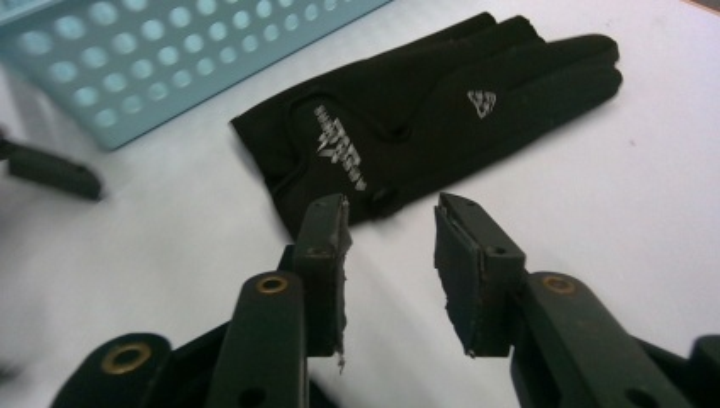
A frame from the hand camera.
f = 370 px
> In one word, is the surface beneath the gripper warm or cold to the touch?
Unknown
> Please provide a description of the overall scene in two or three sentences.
A black glove with pale printed markings lies on a white surface, beyond the open jaws of a dark gripper. Part of a light blue perforated basket is visible at the upper left. A blurred dark object also appears at the left edge.
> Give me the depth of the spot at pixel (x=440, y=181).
Along the camera's viewing axis, the spot at pixel (x=440, y=181) is 7.0 inches out.
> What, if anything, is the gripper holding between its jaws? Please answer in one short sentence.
The gripper is not holding anything between its jaws.
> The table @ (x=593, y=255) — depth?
The camera sees the table @ (x=593, y=255) at a depth of 6.3 inches.
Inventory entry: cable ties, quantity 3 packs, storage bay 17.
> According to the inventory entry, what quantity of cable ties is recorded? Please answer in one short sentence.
The recorded quantity of cable ties is 3 packs.
